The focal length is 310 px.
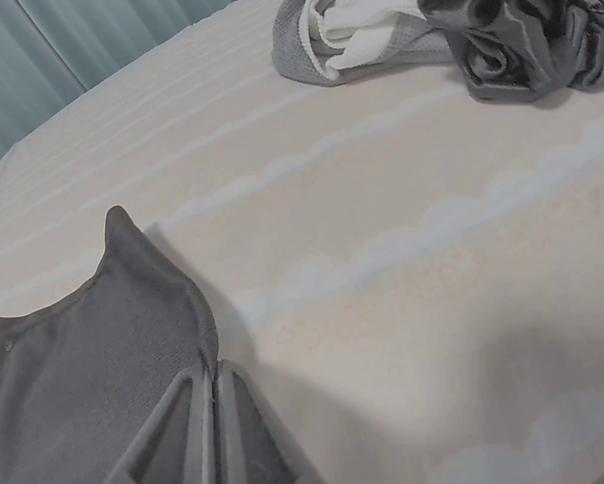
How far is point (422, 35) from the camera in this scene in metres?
0.170

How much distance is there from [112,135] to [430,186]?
14.81 inches

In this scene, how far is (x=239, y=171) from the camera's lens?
18.4 cm

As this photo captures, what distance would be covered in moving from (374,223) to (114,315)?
0.125 metres

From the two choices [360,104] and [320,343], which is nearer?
[320,343]

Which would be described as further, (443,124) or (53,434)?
(443,124)

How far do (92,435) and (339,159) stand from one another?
0.167 m

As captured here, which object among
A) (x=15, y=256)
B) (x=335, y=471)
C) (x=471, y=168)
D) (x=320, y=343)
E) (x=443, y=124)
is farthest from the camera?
(x=15, y=256)

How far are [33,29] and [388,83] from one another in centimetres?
157.5

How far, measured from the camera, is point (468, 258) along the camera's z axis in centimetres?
10.9

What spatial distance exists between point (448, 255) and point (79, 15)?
5.053 ft

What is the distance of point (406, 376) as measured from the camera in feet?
0.304

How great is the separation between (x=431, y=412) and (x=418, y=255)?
5.2 cm

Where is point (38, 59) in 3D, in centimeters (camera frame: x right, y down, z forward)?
(-115.3, -83.6, 92.6)

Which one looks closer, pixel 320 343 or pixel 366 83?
pixel 320 343

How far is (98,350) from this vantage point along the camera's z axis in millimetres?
119

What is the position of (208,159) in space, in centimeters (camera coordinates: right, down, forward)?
(-6.4, -5.8, 20.6)

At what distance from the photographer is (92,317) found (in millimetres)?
133

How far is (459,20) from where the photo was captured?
4.79 inches

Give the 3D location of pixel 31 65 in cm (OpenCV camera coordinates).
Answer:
(-120.5, -81.9, 93.1)

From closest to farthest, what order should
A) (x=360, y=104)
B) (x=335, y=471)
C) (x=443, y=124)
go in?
(x=335, y=471), (x=443, y=124), (x=360, y=104)

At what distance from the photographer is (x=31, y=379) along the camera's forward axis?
115 millimetres

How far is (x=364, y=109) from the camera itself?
0.182 m
